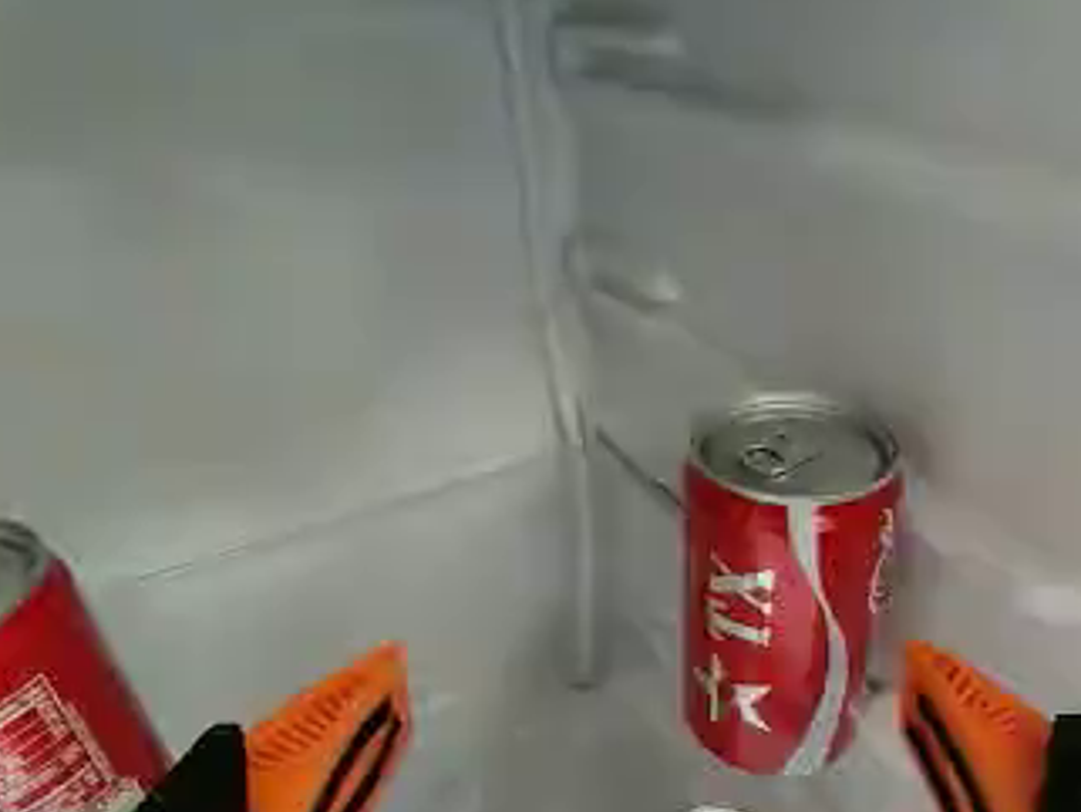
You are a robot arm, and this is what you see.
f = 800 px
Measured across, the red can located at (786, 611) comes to 5.5 cm.
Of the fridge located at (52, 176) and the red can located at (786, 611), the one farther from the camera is the fridge.
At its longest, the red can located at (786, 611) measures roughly 10.9 cm.
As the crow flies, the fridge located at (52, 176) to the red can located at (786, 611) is 29.2 cm.
